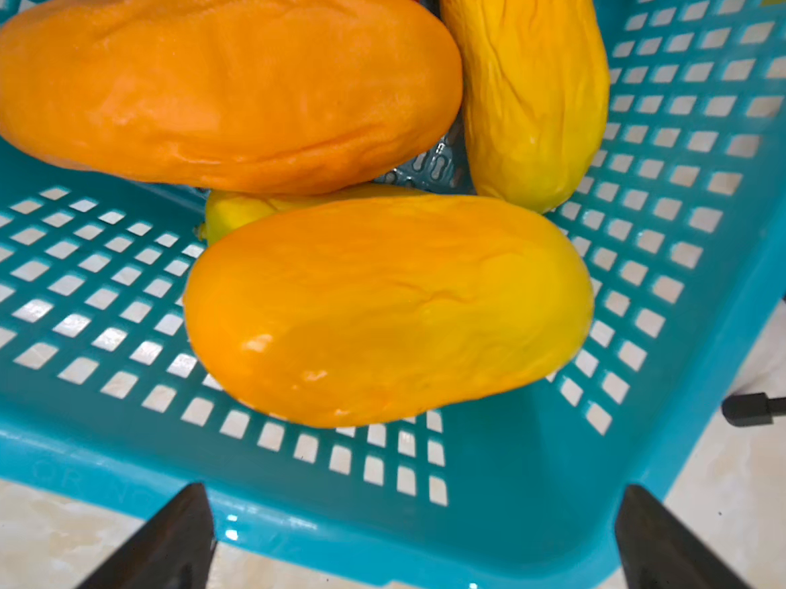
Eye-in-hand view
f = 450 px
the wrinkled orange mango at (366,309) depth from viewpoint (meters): 0.105
